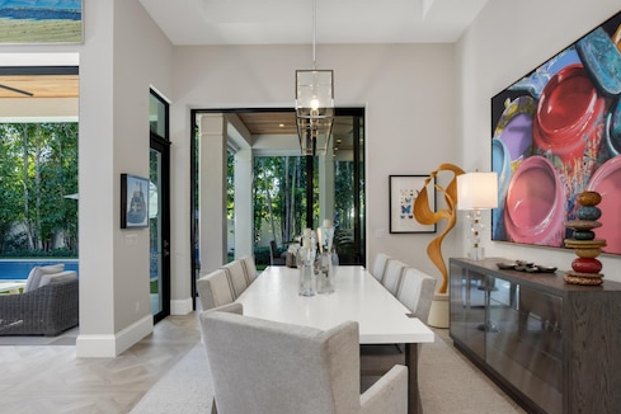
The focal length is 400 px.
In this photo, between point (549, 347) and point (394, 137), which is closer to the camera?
point (549, 347)

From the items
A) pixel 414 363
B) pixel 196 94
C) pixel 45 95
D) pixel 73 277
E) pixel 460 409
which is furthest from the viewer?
pixel 45 95

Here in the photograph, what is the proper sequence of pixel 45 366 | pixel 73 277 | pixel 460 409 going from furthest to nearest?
1. pixel 73 277
2. pixel 45 366
3. pixel 460 409

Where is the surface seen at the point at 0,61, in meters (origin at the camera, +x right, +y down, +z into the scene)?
(-2.85, -1.33, 3.78)

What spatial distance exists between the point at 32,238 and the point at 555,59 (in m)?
10.4

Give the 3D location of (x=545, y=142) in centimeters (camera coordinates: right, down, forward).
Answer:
(175, -47, 293)

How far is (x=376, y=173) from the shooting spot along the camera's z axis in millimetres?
5056

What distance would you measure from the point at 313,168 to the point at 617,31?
3.83m

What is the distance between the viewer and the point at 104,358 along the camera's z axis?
11.1 feet

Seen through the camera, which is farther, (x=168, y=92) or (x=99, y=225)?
(x=168, y=92)

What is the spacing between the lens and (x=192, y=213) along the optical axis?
5284 mm

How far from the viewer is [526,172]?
318 cm

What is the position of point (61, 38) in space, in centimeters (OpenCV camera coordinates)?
(-217, -146, 358)

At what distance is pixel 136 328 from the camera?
3831 millimetres

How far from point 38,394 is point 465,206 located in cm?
364

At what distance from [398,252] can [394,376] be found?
3.68 m

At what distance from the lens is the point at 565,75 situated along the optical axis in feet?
8.85

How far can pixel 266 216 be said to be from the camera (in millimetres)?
6692

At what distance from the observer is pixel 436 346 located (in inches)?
142

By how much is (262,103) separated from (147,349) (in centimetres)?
317

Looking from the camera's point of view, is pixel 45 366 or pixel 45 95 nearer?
pixel 45 366

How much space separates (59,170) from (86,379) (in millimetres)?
7875

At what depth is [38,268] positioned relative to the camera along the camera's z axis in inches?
173
